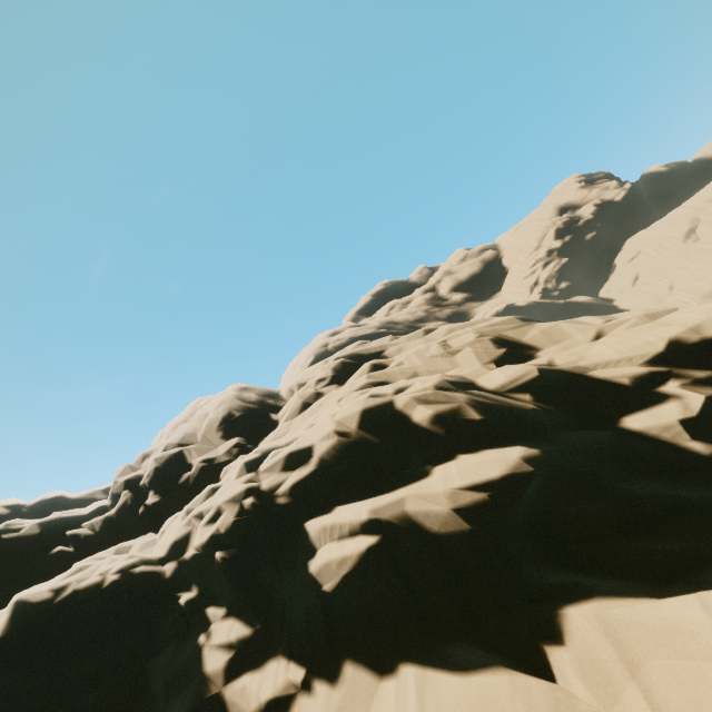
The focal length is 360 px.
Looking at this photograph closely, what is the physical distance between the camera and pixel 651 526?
6.45 meters

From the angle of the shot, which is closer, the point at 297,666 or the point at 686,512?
the point at 686,512

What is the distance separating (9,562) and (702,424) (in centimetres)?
2424

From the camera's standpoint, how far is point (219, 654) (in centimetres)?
854

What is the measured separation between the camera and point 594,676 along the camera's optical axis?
15.9 feet

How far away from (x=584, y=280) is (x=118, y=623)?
70.5 meters

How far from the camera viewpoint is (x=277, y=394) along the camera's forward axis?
22266 millimetres

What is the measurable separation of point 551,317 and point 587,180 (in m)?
40.2

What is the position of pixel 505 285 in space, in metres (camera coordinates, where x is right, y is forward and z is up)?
(30.47, 72.50, 14.39)

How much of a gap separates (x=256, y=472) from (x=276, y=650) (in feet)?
15.2

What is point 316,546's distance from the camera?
859 cm

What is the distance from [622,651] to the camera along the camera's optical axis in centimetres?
484

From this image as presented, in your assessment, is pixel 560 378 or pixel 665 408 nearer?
pixel 665 408

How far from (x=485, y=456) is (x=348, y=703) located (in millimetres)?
5243

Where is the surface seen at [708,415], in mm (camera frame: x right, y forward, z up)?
(7920, 8008, -1339)

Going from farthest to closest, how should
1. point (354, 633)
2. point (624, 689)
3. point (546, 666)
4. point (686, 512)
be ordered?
point (354, 633) → point (686, 512) → point (546, 666) → point (624, 689)

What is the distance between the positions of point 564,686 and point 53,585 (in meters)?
13.6

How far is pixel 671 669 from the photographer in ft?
14.4

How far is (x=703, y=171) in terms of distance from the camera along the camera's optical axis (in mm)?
73250

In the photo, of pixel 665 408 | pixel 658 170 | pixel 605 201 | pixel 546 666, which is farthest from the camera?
pixel 658 170

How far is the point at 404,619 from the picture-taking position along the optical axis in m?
7.38

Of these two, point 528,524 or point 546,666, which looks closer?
point 546,666

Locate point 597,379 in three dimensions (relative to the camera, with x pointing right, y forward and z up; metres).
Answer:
(6.61, 9.73, -0.65)
